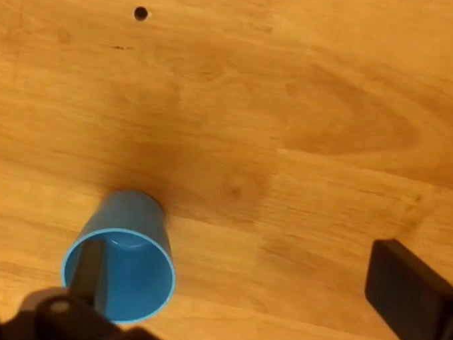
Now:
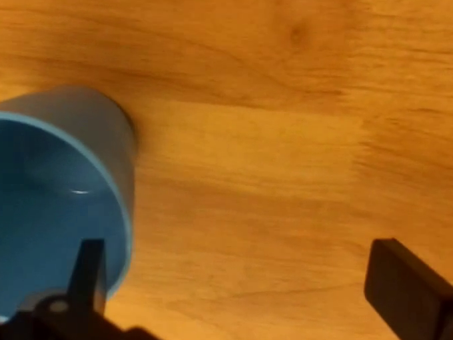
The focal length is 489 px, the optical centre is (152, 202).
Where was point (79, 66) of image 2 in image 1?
[117, 189]
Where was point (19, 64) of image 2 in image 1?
[84, 183]
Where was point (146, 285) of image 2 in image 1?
hidden
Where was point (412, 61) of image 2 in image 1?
[288, 213]
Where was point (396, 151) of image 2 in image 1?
[278, 253]
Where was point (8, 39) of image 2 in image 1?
[81, 170]
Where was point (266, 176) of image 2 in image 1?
[210, 257]
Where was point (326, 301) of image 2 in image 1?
[234, 325]
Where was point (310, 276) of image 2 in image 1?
[227, 311]
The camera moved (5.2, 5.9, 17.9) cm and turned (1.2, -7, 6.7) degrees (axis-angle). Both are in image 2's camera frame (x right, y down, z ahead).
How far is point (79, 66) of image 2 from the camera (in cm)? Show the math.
Same point in image 1: (117, 189)
Lens distortion: small
Without the rotation = (117, 189) rotated by (-1.2, 7, -6.7) degrees = (176, 200)
Shift in y = 200 - 66 = 134 px
Pixels from centre = 200 - 202 = -2 px
Depth = (focal length * move down - pixels from centre * move ahead) / shift = (489 * 5.9 - (-2) * 17.9) / 134 = (2885.1 - (-35.8)) / 134 = 2920.9 / 134 = 21.8 cm
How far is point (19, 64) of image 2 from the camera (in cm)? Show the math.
Same point in image 1: (84, 183)
Lens distortion: small
Without the rotation = (84, 183) rotated by (-1.2, 7, -6.7) degrees = (143, 198)
Shift in y = 198 - 64 = 134 px
Pixels from centre = 198 - 202 = -4 px
Depth = (focal length * move down - pixels from centre * move ahead) / shift = (489 * 5.9 - (-4) * 17.9) / 134 = (2885.1 - (-71.6)) / 134 = 2956.7 / 134 = 22.1 cm
